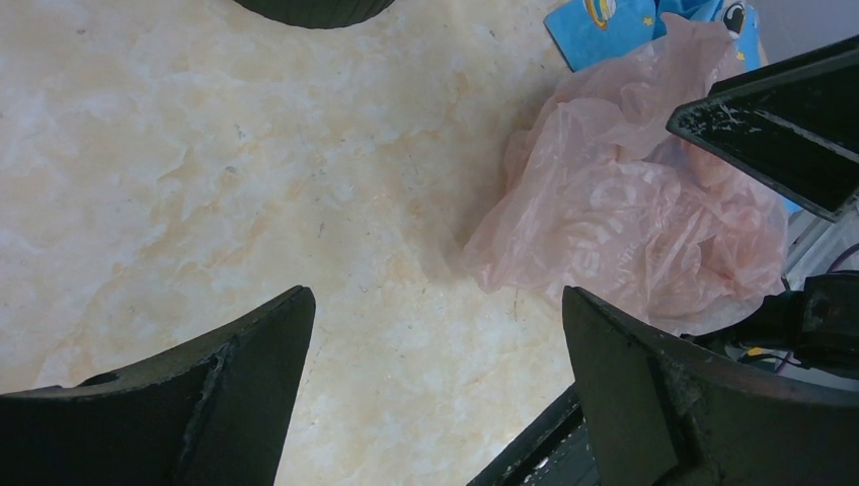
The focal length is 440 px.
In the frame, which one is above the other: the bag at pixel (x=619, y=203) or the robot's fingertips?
The bag at pixel (x=619, y=203).
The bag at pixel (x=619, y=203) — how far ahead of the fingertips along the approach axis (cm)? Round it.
Around 18cm.
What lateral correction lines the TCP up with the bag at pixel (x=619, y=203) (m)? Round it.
Right: 0.15m.
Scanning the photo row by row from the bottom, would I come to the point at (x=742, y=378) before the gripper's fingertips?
Yes.
